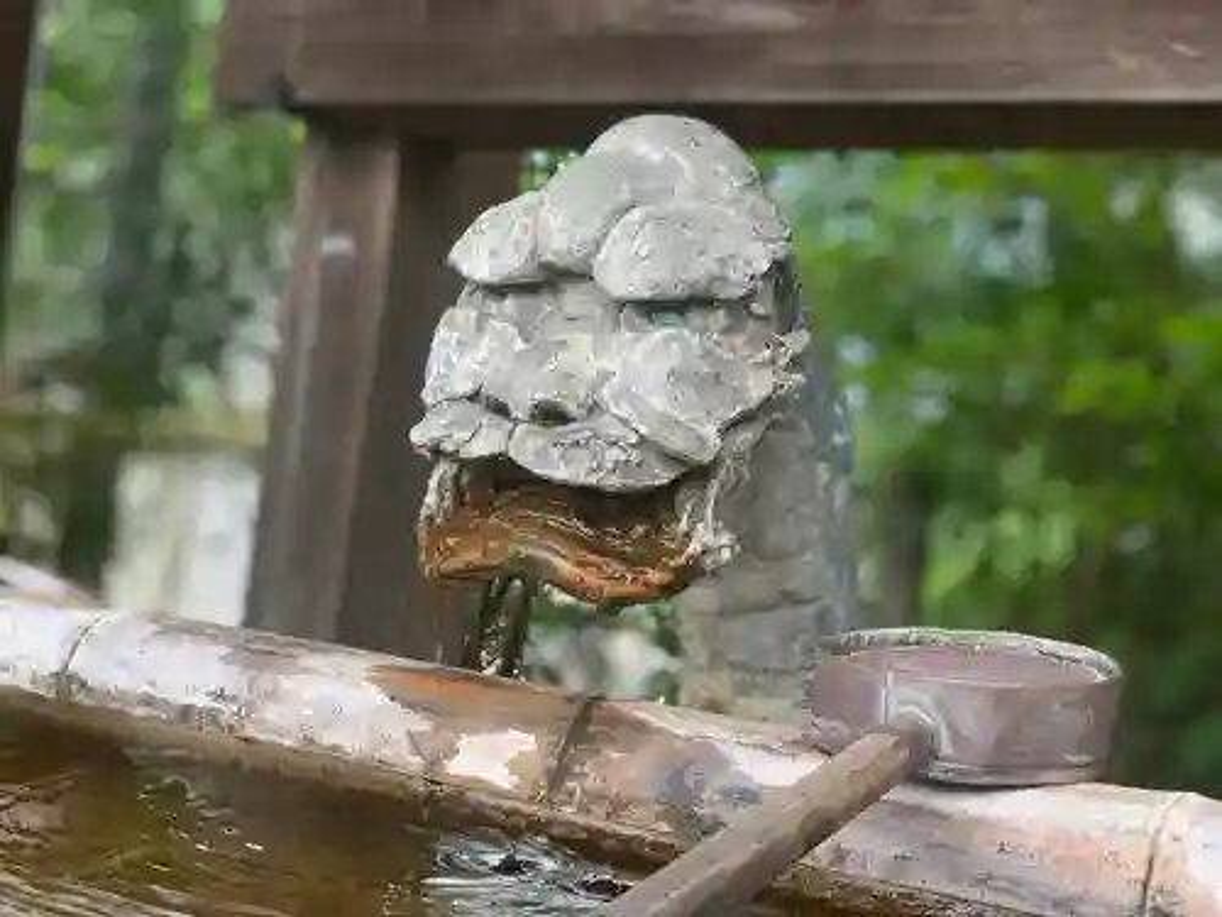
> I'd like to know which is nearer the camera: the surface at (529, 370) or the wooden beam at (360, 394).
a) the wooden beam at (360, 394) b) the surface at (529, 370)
b
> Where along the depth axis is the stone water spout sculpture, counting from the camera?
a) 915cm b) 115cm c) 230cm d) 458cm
b
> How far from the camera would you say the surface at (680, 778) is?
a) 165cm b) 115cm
b
